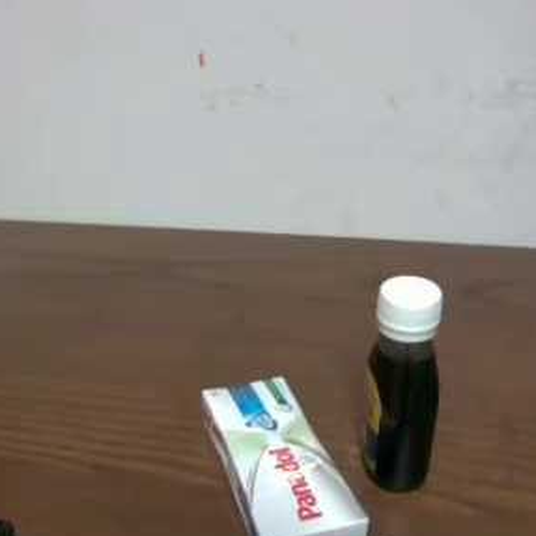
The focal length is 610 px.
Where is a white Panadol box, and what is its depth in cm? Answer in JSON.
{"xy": [299, 508], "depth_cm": 27.6}
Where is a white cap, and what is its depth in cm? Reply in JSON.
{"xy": [411, 296], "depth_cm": 27.6}
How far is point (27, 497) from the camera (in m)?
0.320
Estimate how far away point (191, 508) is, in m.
0.314
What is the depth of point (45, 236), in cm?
62.0
